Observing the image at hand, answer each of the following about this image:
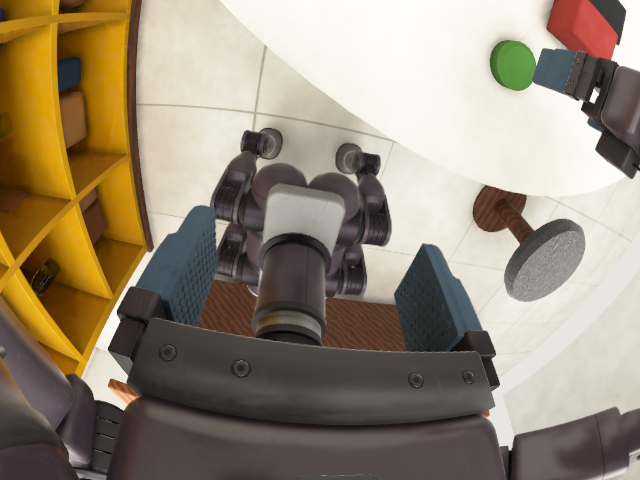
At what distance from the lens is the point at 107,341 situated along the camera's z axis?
239.2cm

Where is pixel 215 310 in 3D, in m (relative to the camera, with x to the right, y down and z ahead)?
(-0.570, 0.384, 1.414)

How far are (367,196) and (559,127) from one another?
550 mm

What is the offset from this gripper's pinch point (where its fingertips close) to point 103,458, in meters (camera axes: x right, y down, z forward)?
(-0.226, 0.222, 0.032)

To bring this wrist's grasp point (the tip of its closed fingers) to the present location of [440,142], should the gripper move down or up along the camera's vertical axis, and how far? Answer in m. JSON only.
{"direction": "up", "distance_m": 0.142}

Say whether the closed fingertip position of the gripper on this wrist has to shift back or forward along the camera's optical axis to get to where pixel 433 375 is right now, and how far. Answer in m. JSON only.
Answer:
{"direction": "back", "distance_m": 0.067}

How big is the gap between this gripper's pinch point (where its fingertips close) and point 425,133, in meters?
0.291

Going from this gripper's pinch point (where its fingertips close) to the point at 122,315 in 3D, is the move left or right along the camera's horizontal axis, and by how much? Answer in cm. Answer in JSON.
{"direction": "left", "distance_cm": 5.4}

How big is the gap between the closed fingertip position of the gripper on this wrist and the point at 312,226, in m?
0.546

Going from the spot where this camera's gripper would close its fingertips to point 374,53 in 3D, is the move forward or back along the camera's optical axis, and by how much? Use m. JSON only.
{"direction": "forward", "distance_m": 0.142}

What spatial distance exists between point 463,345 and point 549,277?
129.4cm

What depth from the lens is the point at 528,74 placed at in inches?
9.68

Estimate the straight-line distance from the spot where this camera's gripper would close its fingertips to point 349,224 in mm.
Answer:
601

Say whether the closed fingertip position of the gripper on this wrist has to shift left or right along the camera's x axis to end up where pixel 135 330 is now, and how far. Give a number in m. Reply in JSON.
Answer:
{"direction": "left", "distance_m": 0.049}

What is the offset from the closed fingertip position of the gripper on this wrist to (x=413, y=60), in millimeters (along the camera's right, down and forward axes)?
(115, -225, 144)

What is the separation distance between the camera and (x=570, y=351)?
261.5cm

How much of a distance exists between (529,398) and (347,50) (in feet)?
16.955

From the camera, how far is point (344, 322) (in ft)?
5.065

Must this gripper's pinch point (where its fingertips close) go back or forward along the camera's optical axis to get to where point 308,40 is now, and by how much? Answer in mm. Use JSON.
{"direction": "forward", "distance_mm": 134}

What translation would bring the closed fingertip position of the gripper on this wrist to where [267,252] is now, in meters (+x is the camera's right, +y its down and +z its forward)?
(-0.131, 0.024, 0.568)
